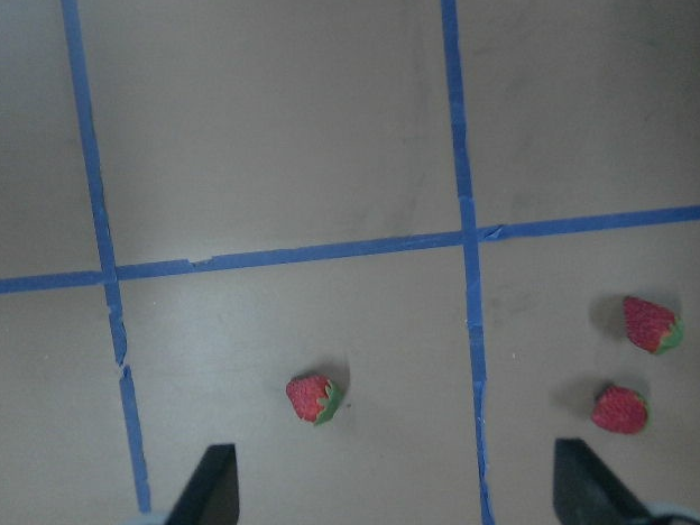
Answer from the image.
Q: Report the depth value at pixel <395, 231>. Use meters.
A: About 0.349 m.
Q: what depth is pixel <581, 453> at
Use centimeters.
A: About 13.2 cm.
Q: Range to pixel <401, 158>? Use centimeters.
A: About 34.4 cm.
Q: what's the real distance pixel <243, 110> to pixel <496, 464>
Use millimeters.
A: About 300 mm.
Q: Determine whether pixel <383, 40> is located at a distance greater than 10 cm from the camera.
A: Yes.
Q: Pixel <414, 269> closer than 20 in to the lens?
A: Yes.
